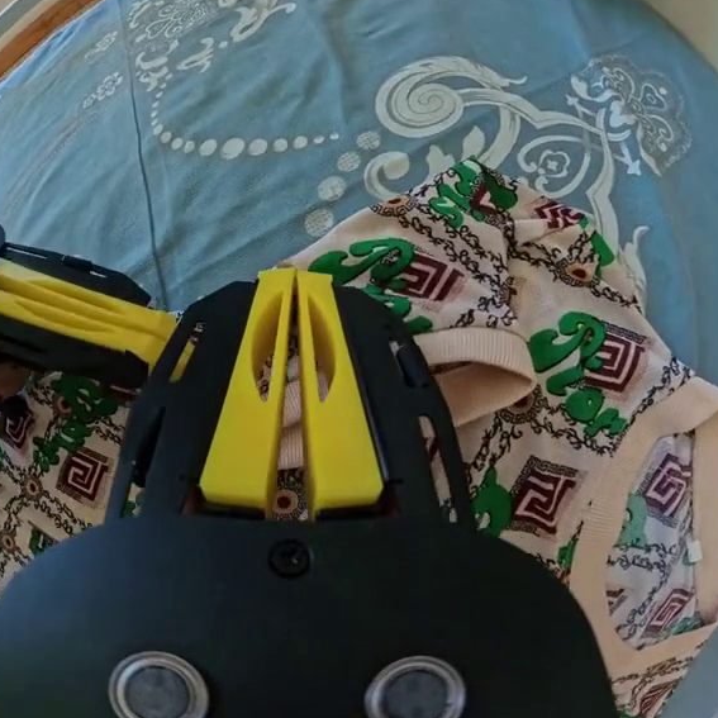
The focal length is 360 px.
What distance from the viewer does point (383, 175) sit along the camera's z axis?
22.4 centimetres

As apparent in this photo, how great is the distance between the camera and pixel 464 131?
0.221 m

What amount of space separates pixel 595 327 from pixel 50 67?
2.440 ft

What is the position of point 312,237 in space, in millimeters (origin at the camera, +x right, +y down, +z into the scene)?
(-30, -80, 225)

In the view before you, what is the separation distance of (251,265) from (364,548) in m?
0.209

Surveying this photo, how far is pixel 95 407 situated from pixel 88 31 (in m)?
0.586

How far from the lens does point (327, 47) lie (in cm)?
23.7

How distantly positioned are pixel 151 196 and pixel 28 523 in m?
0.333

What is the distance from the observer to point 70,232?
0.242 metres

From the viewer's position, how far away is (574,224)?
0.186 m

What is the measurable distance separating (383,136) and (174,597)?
0.274m

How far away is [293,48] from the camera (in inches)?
9.45

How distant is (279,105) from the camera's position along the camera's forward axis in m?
0.236

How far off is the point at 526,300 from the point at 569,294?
0.027 meters

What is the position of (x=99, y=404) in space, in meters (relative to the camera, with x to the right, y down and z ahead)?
(-0.192, 0.043, 0.223)

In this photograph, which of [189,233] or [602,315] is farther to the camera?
[189,233]

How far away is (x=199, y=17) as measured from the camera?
0.844ft

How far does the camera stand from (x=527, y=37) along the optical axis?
0.220m

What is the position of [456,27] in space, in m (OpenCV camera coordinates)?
(0.107, -0.286, 0.228)

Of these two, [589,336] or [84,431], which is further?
[84,431]
